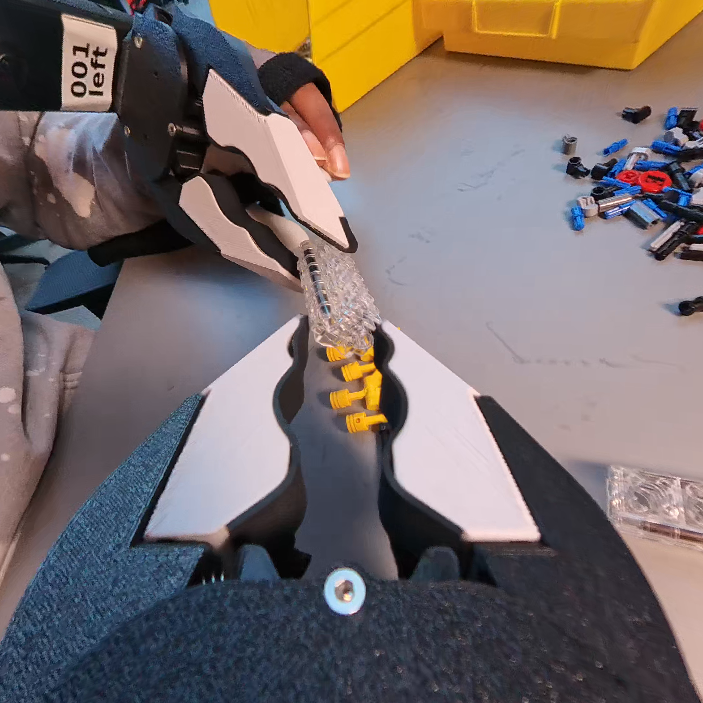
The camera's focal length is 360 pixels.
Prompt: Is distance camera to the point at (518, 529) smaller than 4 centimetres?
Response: no

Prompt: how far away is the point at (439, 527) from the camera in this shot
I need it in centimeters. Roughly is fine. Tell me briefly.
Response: Estimated at 6 centimetres.

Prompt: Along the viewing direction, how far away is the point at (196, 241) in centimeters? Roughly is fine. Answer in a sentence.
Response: The depth is 20 centimetres.

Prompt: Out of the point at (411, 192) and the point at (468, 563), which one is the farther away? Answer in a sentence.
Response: It would be the point at (411, 192).

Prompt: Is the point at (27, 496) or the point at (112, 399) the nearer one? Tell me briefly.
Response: Looks like the point at (27, 496).

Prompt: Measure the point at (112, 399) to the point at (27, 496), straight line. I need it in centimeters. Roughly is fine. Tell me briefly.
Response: Somewhere around 7 centimetres.

